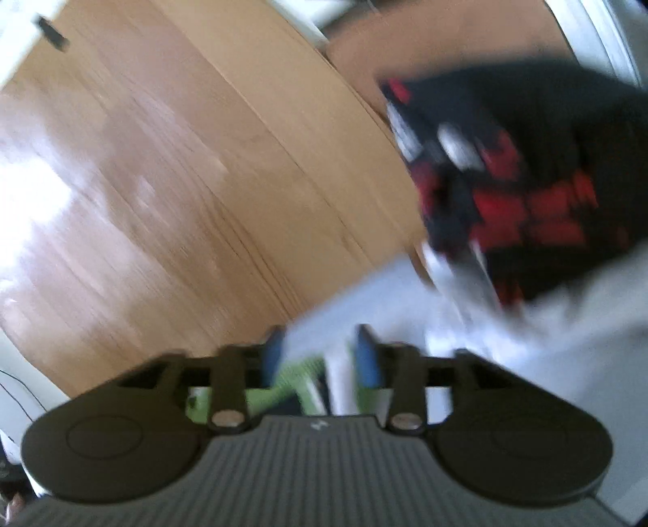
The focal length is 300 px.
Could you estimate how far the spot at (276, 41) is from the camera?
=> around 24.3 cm
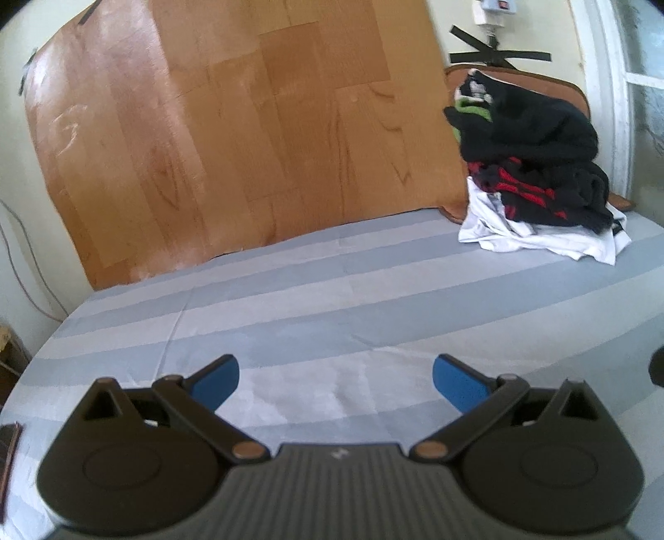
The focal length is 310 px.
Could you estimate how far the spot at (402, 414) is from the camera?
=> around 19.1 cm
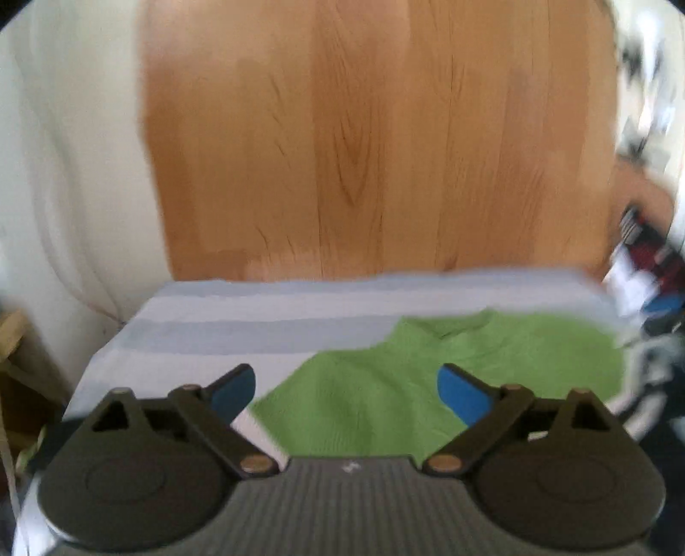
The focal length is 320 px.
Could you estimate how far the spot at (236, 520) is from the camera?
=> around 4.0 cm
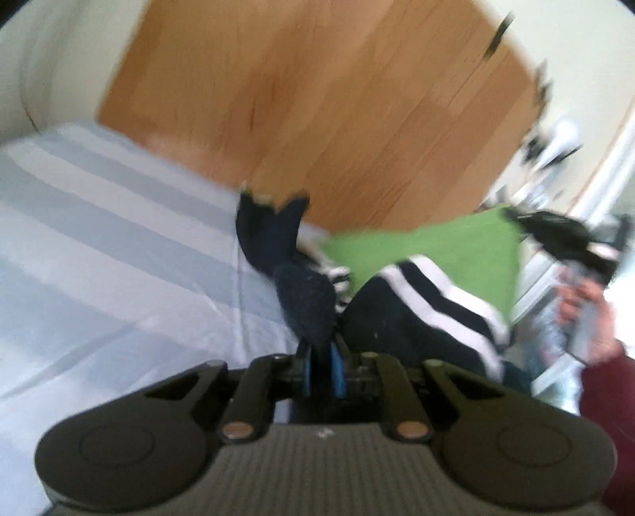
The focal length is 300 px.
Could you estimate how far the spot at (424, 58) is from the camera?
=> around 45.9 cm
